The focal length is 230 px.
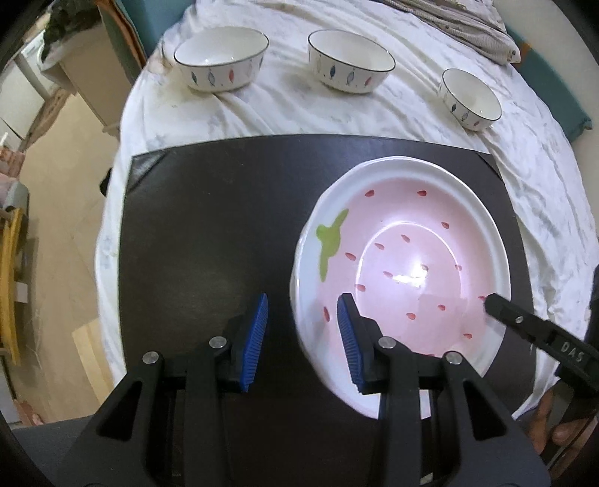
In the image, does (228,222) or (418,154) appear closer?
(228,222)

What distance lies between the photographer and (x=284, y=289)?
16.9cm

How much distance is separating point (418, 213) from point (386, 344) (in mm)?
135

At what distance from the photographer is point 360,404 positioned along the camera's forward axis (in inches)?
4.04

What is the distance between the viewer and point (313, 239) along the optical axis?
0.441ft

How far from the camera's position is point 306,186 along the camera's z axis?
7.67 inches

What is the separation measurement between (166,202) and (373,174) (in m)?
0.17

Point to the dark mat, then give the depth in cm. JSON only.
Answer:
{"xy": [210, 225], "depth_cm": 17.6}

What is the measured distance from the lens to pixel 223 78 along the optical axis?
19.2 cm

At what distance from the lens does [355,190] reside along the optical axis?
152 mm

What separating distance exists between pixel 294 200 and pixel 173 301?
0.13 metres

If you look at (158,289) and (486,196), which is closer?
(158,289)

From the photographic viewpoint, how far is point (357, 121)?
22.8 centimetres

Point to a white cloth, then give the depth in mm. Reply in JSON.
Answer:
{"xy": [285, 112], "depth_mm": 218}

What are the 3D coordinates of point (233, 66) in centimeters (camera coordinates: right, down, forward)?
(-7.0, -17.8, 17.9)

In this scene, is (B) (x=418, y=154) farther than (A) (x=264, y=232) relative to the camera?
Yes

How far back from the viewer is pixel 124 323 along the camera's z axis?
5.67 inches

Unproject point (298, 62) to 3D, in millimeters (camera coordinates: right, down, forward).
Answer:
(-3, -246, 250)

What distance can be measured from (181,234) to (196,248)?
1.9 cm
